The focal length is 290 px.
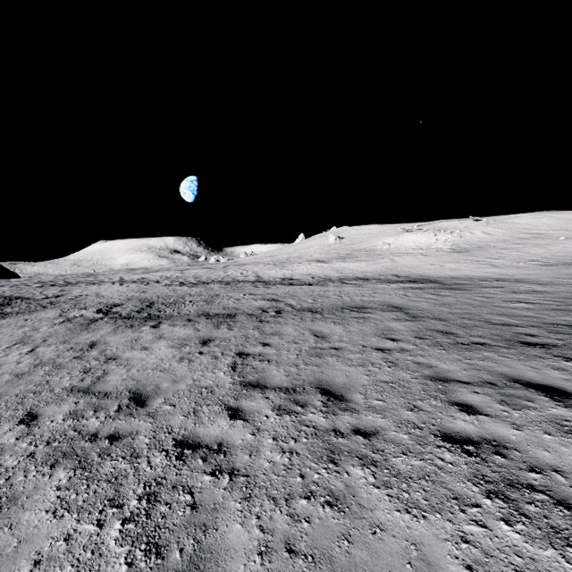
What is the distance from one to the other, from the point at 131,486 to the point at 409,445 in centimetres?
387

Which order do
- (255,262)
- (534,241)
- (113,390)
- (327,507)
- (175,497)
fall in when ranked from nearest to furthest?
(327,507) < (175,497) < (113,390) < (534,241) < (255,262)

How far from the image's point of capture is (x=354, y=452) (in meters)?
4.12

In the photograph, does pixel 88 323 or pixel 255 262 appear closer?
pixel 88 323

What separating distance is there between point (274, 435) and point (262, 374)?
250 cm

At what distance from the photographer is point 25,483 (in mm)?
3912

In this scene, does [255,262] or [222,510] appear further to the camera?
[255,262]

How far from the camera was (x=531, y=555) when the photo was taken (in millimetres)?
2633

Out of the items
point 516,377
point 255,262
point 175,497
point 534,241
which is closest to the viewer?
point 175,497

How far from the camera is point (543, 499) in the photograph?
3197 mm

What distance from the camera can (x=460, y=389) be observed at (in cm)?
576

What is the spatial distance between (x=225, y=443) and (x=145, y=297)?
866 inches

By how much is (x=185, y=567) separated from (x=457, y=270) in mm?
32351

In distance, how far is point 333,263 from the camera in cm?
4328

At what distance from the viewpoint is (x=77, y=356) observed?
9.32 m

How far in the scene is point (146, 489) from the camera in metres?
3.68

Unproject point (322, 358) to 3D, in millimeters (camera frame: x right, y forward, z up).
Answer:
(995, 7859, -2002)

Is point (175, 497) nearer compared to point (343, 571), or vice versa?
point (343, 571)

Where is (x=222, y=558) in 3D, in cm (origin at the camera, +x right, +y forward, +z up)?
(-61, 277, -264)

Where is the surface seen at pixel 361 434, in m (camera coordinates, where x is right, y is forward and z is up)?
(1.19, 4.51, -2.35)

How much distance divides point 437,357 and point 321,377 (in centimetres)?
328

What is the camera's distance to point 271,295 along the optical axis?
20547mm

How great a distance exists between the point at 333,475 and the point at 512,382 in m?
4.62
